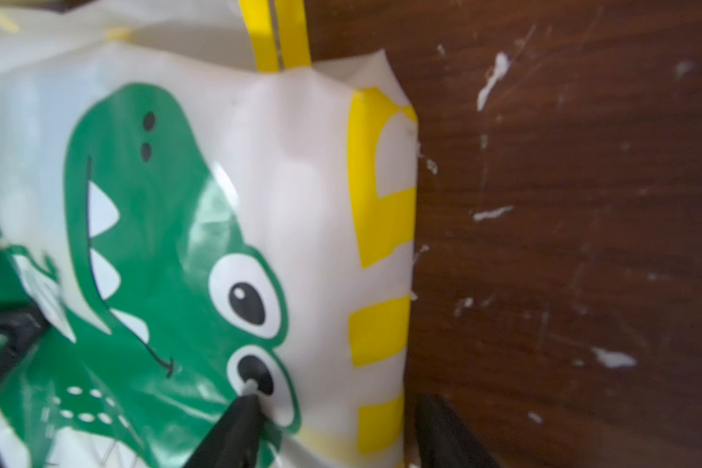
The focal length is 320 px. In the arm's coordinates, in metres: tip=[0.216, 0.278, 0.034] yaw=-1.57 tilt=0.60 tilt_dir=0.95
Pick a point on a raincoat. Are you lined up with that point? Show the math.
Raincoat: at (200, 196)
Spot straight below the gripper: (336, 417)
Offset right in the picture ≈ -0.026 m
Offset up in the picture ≈ 0.061 m
Picture right, in the arm's axes = (cos(yaw), sin(yaw)) = (cos(-1.57), sin(-1.57)) = (0.001, -1.000)
Picture up, in the arm's axes = (-sin(yaw), cos(yaw)) = (1.000, 0.001)
Move = offset right × picture right + offset up × picture up = -0.026 × (0.001, -1.000) + 0.061 × (1.000, 0.001) = (0.061, 0.026) m
Goal = tip + move = (0.216, 0.278) + (0.061, 0.026) = (0.277, 0.304) m
Distance to move = √(0.061² + 0.026²) = 0.066 m
Lined up (within 0.02 m)? 0.066 ≥ 0.02, so no
